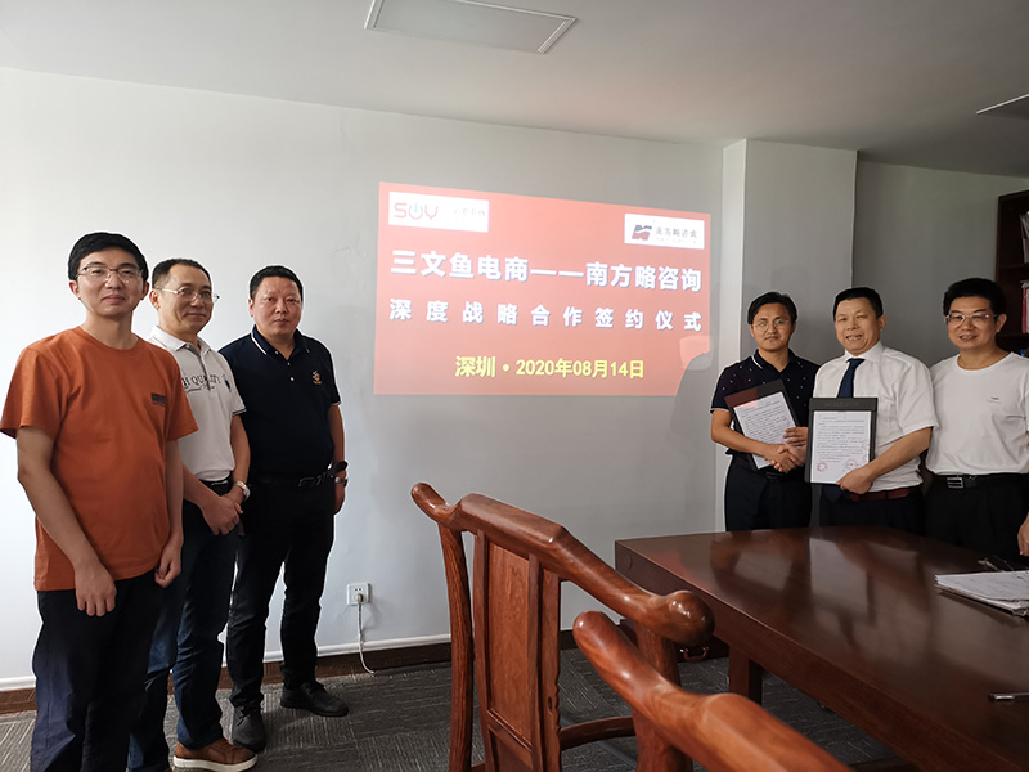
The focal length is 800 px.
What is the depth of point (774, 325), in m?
3.266
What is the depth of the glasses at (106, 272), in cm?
214.2
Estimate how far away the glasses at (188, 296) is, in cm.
253.7
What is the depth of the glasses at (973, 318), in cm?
274.4
